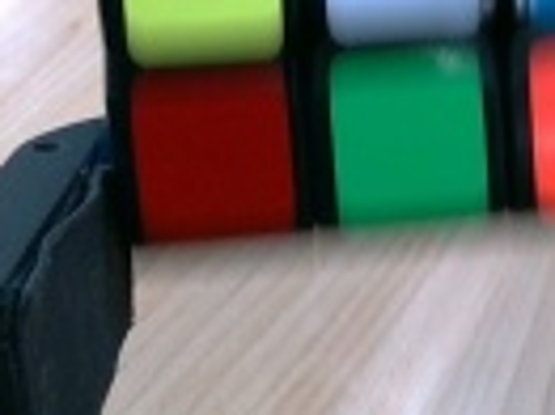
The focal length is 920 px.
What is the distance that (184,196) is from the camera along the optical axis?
0.322ft

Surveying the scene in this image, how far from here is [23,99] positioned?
31.7cm

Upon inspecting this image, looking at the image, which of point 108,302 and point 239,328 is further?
point 239,328

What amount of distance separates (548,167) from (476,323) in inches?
4.61

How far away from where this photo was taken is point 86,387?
87mm

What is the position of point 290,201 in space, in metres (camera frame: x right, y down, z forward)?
(0.002, -0.001, 0.104)

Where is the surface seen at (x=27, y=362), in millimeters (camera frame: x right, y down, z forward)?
(-19, 12, 72)

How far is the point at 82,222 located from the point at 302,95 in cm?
2.9

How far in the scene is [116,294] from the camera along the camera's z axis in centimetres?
9.6

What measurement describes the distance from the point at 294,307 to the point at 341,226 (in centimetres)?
12.4

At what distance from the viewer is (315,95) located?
0.10m

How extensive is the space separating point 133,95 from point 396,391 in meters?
0.12

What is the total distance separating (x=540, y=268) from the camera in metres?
0.22

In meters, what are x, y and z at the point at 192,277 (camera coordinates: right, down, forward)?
(-0.022, 0.018, 0.240)

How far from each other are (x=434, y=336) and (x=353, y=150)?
0.393 ft

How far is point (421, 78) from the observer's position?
100 mm

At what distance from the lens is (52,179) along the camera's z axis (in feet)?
0.29

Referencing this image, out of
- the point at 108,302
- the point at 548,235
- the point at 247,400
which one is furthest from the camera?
the point at 548,235

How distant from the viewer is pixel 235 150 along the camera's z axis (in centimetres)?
10.3

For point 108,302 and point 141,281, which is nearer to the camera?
point 108,302

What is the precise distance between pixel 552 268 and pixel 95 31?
200mm

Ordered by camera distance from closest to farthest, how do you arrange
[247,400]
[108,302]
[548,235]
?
[108,302], [247,400], [548,235]

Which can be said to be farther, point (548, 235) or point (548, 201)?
point (548, 235)
